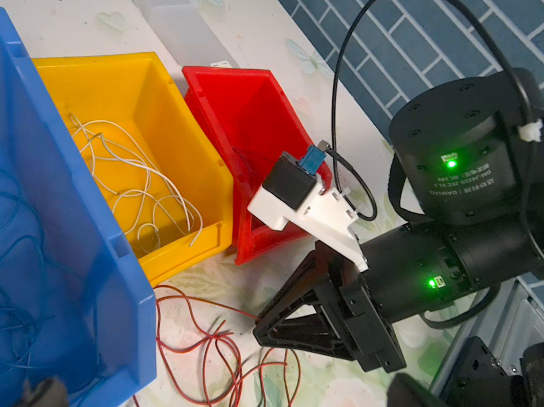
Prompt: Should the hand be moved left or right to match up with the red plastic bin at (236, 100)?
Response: right

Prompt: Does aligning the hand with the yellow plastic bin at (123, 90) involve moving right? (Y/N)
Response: N

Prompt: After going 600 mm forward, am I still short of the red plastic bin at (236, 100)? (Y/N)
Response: N

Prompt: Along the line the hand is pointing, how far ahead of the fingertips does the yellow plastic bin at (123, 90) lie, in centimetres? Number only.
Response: 25.7

